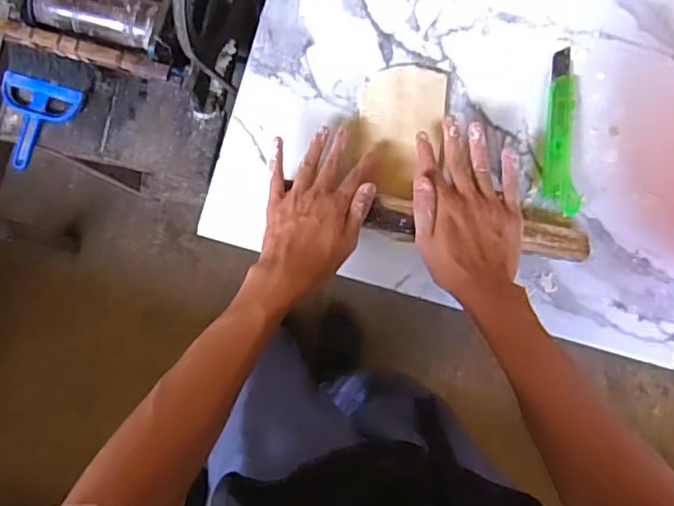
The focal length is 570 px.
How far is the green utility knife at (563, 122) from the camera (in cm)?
58.6
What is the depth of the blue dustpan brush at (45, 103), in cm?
88.1
